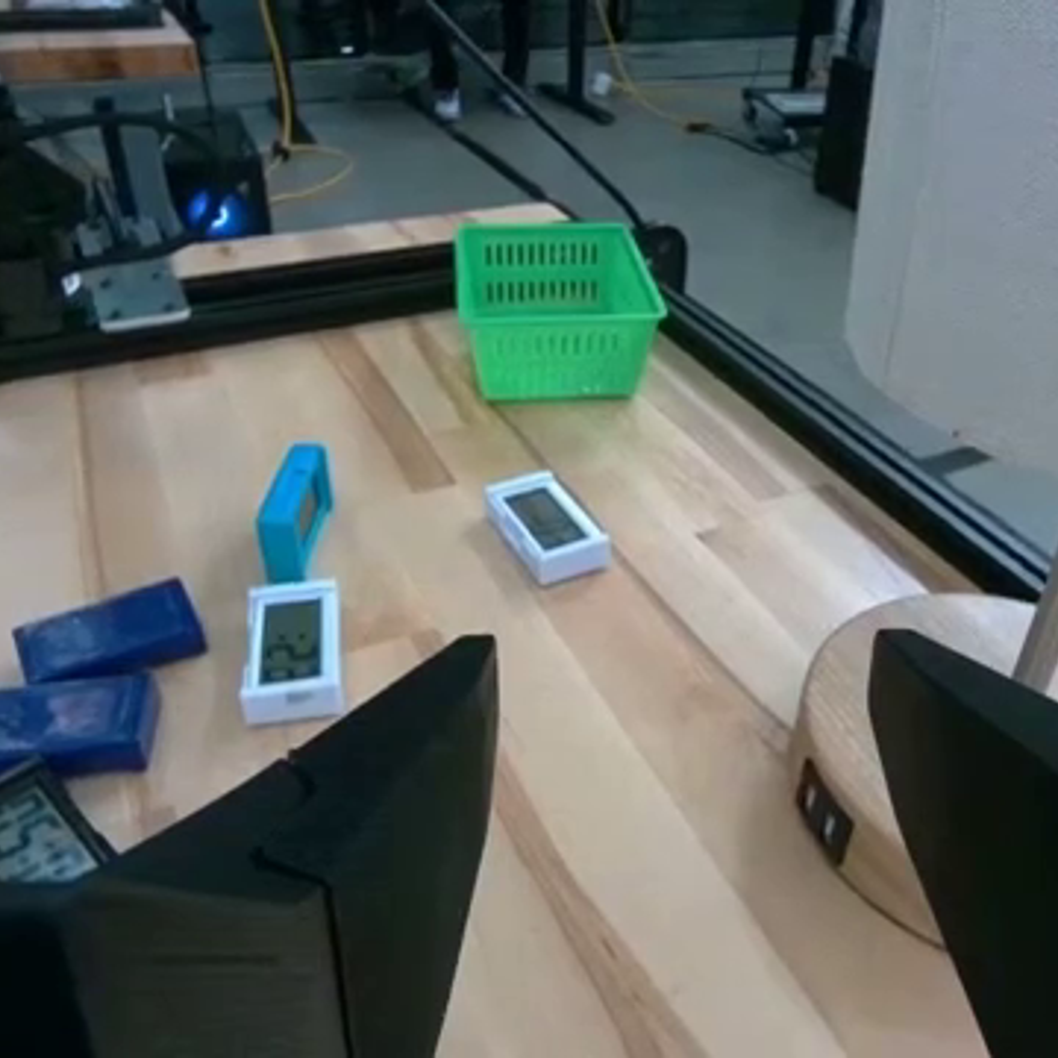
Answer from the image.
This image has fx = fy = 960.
Prompt: Which half, top or bottom, does the white block at (292,700) occupy after the frame is given a three-quarter turn clockwise?
Response: Bottom.

Prompt: Does dragging the blue charger at (301,501) leftward take it away from the middle of the image?
Response: Yes.

